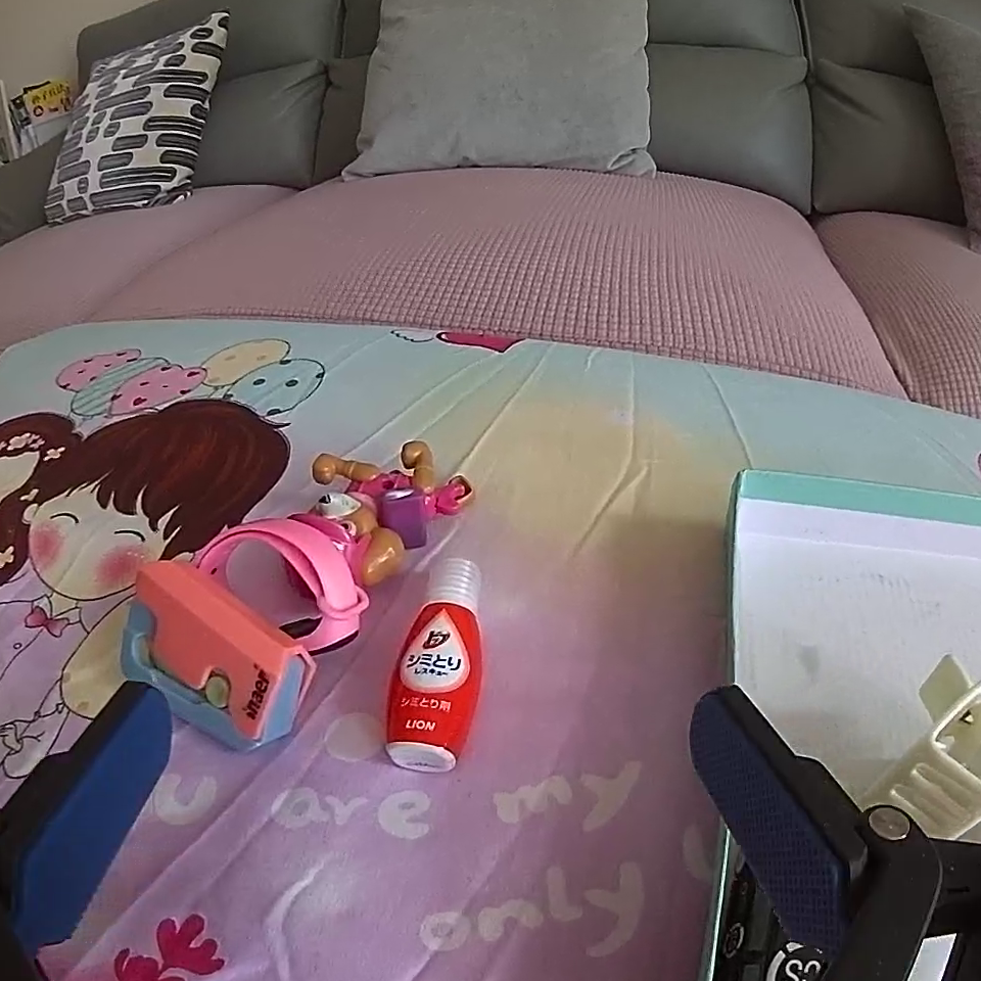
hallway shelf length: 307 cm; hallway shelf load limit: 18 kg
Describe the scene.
A few small items, including a red and white bottle and a pink toy figure, lie on a pastel cloth printed with cartoon characters. A shallow, teal-edged box is on the right, and dark blue gripper fingers reach in from both sides. Behind is a grey sofa with pink seat covers and cushions.
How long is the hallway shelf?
The hallway shelf is 307 cm long.
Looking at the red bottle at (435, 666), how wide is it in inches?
1.0 inches
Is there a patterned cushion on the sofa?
Yes, a black, grey and white patterned cushion is at the left.
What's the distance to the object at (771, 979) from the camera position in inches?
3.7 inches
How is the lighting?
The scene is lit softly and evenly enough to see the objects clearly.
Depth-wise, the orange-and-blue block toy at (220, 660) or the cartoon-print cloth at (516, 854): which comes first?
The cartoon-print cloth
